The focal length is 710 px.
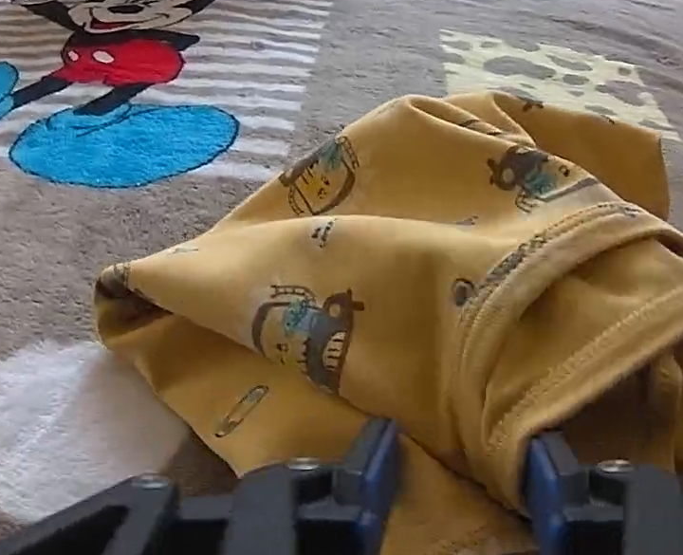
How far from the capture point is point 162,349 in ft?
0.654

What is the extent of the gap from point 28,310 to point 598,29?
0.471m

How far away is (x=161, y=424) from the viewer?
201mm

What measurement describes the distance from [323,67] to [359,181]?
0.759 ft

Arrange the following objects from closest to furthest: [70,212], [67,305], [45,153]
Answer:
[67,305], [70,212], [45,153]

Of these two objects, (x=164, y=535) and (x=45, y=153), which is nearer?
(x=164, y=535)

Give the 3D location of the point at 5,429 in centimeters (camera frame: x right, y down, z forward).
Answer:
(-10.4, 4.5, 19.6)

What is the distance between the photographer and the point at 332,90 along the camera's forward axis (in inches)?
15.06

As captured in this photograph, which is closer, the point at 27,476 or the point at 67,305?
the point at 27,476

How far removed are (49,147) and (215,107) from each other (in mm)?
90

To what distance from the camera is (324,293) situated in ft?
0.550

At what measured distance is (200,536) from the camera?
0.300 ft

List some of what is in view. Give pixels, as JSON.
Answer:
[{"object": "yellow garment", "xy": [419, 286]}]

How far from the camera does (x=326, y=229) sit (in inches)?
6.86

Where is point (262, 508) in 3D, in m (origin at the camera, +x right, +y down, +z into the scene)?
(-0.011, 0.030, 0.088)

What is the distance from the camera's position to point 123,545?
7.8 centimetres

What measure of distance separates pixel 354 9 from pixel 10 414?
39.7cm

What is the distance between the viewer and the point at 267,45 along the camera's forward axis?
0.434 meters
